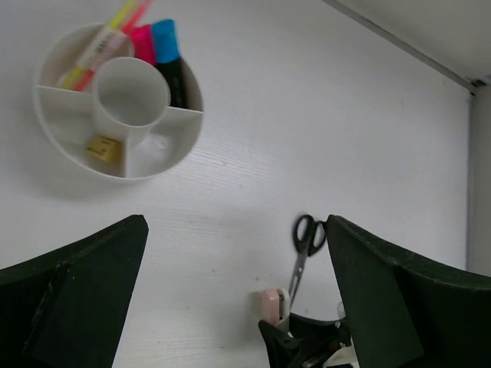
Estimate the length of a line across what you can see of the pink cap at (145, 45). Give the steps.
Physical size ≈ 1.8 cm
Opposite edges: (134, 47), (153, 44)
Size in pixels = √((153 - 134)² + (47 - 44)²) = 19 px
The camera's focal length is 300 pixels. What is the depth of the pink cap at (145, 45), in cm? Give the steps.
Depth = focal length × physical size / size in pixels = 300 × 1.8 / 19 = 28.4 cm
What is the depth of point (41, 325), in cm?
7.4
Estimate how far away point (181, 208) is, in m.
0.39
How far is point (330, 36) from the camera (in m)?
0.54
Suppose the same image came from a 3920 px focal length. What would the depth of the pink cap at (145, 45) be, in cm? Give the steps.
Depth = focal length × physical size / size in pixels = 3920 × 1.8 / 19 = 371.4 cm
